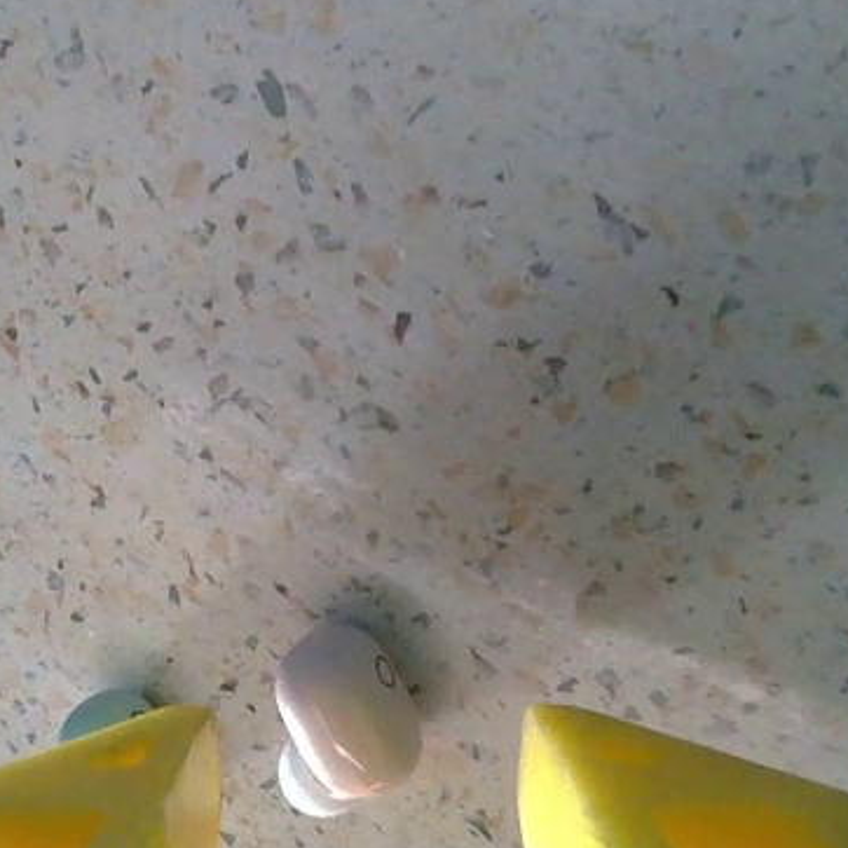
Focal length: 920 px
the cream earbud at (347,713) width estimate = 1.7 centimeters
camera-to-cream earbud at (347,713) distance = 10.9 centimeters
